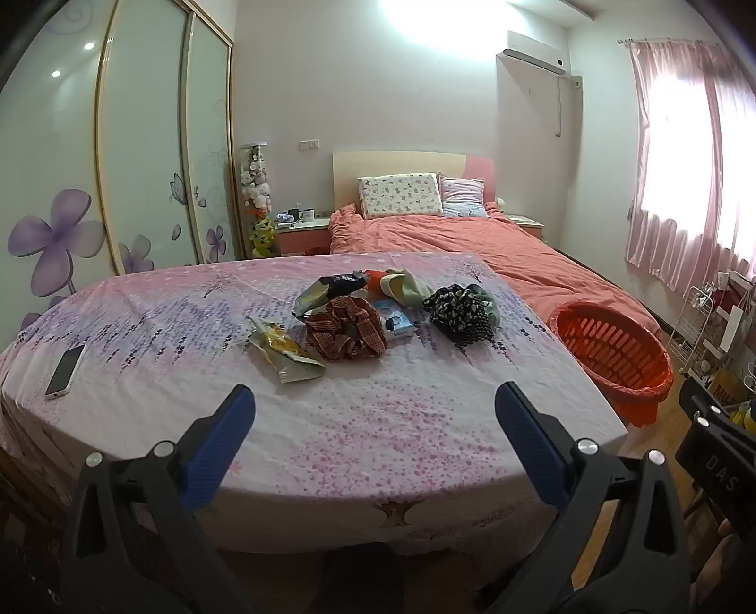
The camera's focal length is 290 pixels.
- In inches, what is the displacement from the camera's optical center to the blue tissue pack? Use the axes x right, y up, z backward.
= (1.0, -0.6, -15.0)
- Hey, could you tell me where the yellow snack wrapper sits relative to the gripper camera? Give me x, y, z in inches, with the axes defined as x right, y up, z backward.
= (-4.1, -2.0, -12.4)
